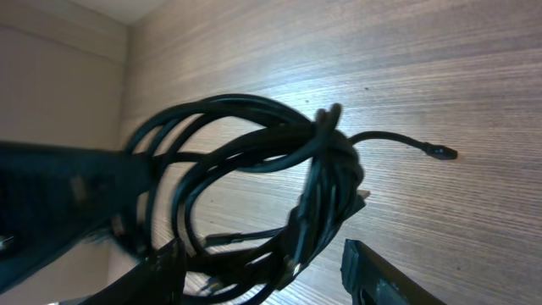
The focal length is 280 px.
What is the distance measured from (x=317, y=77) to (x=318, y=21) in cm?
7.7

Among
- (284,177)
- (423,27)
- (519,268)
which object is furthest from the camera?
(284,177)

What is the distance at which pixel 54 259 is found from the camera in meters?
0.117

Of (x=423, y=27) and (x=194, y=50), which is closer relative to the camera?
(x=423, y=27)

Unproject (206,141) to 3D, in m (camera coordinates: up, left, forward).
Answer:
(0.020, 0.116, 0.517)

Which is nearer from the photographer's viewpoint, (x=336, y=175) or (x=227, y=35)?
(x=336, y=175)

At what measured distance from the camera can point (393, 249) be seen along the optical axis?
0.290 m

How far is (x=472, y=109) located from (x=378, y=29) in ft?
0.441

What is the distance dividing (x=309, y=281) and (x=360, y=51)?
0.295 m

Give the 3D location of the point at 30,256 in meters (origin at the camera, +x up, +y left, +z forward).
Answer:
(-0.041, 0.094, 0.107)

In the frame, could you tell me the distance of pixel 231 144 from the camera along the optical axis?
0.396 feet

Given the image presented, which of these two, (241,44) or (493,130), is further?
(241,44)

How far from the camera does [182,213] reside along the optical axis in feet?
0.423

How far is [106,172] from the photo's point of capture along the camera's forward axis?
12.0 cm

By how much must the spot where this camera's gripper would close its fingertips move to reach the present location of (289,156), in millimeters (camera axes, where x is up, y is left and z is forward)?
(33, -9, 23)

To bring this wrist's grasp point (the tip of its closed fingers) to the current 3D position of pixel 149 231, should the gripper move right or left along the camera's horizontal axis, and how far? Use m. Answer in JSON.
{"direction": "left", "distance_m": 0.058}

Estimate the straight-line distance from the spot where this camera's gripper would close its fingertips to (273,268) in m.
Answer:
0.052

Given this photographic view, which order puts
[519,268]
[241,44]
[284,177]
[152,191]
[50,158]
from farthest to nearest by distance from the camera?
[241,44], [284,177], [519,268], [152,191], [50,158]

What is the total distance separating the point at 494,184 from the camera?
9.40 inches

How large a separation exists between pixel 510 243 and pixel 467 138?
0.311 ft

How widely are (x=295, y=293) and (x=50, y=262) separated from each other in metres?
0.317

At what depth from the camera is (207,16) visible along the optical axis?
54.3 cm

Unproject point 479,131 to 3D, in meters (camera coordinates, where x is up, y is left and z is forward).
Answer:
(0.018, -0.193, 0.248)

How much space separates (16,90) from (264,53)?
0.612 m

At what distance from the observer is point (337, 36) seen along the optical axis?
0.350m

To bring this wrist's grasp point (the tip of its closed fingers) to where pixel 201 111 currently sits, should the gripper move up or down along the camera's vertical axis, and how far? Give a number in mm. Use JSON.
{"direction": "up", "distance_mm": 53}

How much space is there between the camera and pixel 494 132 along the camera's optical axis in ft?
0.790
